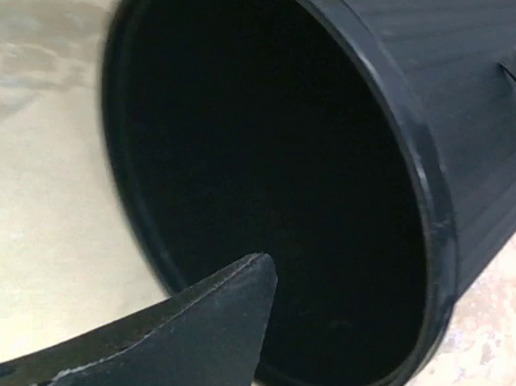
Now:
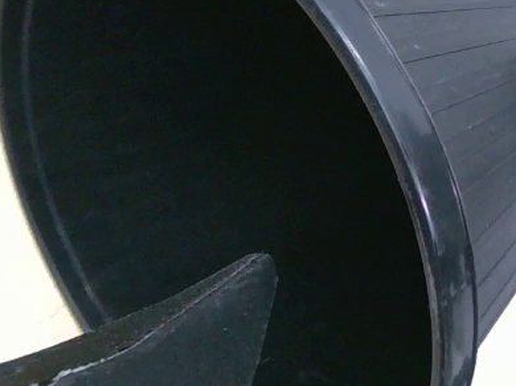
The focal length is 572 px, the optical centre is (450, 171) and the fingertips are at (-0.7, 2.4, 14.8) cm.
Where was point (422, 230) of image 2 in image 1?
[421, 197]
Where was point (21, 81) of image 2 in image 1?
[118, 96]
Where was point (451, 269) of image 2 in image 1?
[439, 221]
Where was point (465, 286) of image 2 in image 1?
[448, 232]
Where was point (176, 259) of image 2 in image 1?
[228, 235]
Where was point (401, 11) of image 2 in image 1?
[402, 36]
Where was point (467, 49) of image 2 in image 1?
[453, 61]
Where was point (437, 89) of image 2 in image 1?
[429, 91]
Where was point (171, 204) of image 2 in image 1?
[224, 190]
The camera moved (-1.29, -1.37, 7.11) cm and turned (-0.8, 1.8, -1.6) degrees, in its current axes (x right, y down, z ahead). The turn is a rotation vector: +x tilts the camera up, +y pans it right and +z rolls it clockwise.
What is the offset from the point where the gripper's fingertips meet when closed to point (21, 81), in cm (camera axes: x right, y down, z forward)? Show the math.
Match in image 1: (118, 96)
Lens distortion: small
Corrected for the turn = (118, 96) rotated by (0.8, -1.8, 1.6) degrees = (95, 77)
Shift in x = 95 - 21 = 74 px
Pixels from centre = 95 - 450 = -355 px
Depth = (focal length * move right - pixels from centre * move ahead) / shift = (572 * (-1.29) - (-355) * 7.11) / 74 = (-737.88 - (-2524.05)) / 74 = 1786.17 / 74 = 24.1 cm
Right of the camera ~ -18.3 cm
Down from the camera ~ -3.9 cm
Offset = (right, down, depth) - fingertips = (-18.3, -3.9, 24.1) - (-0.7, 2.4, 14.8) = (-17.6, -6.3, 9.3) cm
Is that point where the fingertips would close? no
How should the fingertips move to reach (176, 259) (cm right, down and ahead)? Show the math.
Match in image 1: (228, 235)
Lens distortion: small
Corrected for the turn = (228, 235) rotated by (0.8, -1.8, 1.6) degrees = (206, 221)
Shift in y = 221 - 259 = -38 px
Pixels from centre = 221 - 171 = 50 px
Depth = (focal length * move down - pixels from centre * move ahead) / shift = (572 * (-1.37) - 50 * 7.11) / (-38) = (-783.64 - 355.5) / (-38) = -1139.14 / (-38) = 30.0 cm
Right of the camera ~ -14.5 cm
Down from the camera ~ 4.7 cm
Offset = (right, down, depth) - fingertips = (-14.5, 4.7, 30.0) - (-0.7, 2.4, 14.8) = (-13.8, 2.3, 15.2) cm
Is that point where the fingertips would close? no
